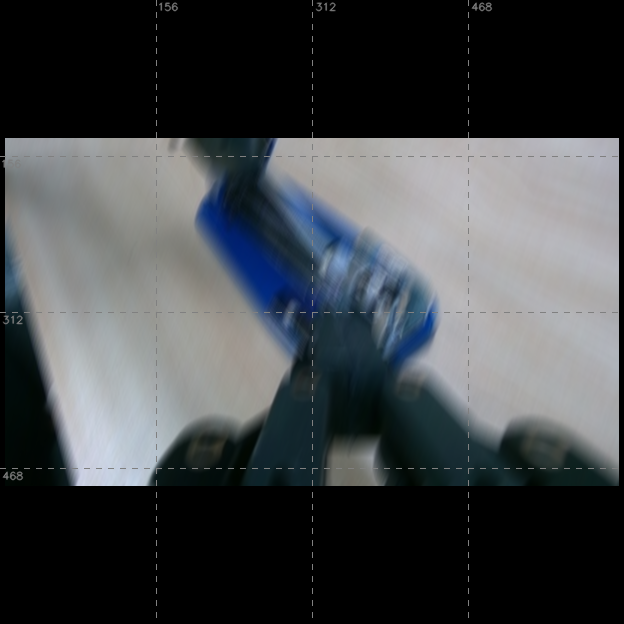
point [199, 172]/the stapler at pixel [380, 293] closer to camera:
The stapler at pixel [380, 293]
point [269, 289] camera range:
13.6 cm
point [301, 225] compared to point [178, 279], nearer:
Point [301, 225]
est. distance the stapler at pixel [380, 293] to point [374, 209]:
7.5 cm
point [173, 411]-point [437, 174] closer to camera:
Point [173, 411]
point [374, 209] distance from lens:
16.9 cm
